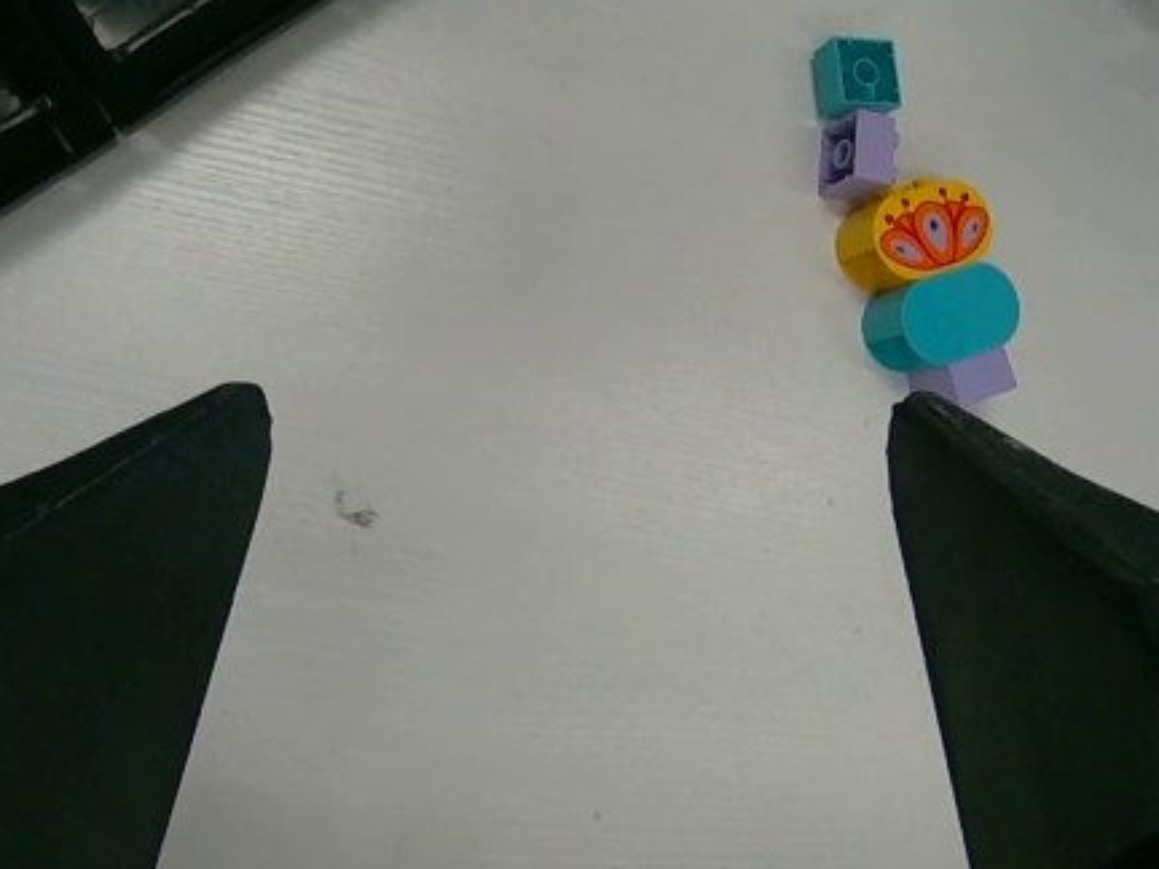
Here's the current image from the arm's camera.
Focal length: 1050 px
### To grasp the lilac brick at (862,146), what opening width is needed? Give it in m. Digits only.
0.033

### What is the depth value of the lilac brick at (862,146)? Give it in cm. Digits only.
44.7

